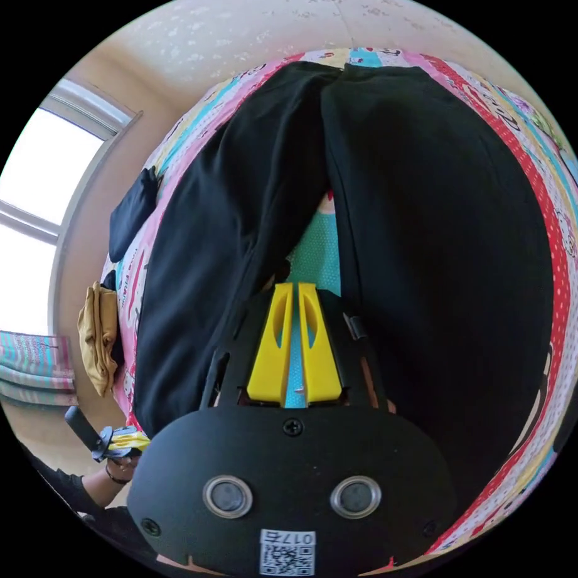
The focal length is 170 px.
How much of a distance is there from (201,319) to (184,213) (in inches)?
6.64

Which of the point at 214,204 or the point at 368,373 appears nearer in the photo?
the point at 368,373

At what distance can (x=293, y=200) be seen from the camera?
15.5 centimetres

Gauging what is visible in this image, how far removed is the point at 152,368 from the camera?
20.6 cm

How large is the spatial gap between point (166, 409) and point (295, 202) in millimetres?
324

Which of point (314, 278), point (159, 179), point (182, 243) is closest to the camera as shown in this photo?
point (314, 278)

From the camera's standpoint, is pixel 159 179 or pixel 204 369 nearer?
pixel 204 369

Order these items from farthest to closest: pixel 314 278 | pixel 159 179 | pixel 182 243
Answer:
pixel 159 179, pixel 182 243, pixel 314 278

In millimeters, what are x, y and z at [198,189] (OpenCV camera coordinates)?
(-135, -147, 216)

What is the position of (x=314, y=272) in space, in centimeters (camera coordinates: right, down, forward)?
(2.3, -1.4, 15.2)

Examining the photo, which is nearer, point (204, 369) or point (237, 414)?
point (237, 414)

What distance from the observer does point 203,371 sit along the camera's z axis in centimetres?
16.9

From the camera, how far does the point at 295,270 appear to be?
158 millimetres

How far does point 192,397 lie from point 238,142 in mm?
348

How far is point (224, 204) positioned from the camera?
18.3 cm

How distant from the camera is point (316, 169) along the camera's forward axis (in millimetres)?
154

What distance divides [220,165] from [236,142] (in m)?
0.049

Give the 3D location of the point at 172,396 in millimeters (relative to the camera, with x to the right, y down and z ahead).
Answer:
(-164, 149, 185)

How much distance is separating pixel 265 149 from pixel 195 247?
0.154 m

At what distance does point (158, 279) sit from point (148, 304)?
0.051 m

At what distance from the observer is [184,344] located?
0.608ft

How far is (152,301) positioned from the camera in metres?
0.232

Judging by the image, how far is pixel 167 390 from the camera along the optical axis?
188 millimetres
